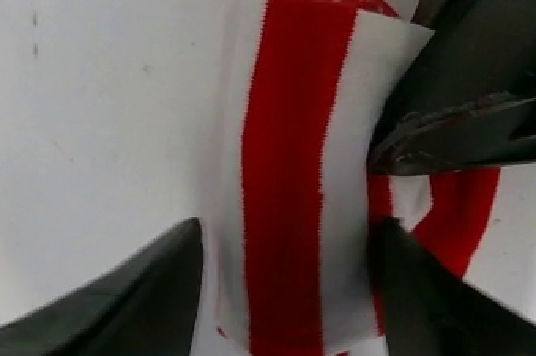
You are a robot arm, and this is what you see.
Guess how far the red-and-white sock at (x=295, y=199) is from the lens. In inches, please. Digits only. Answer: 5
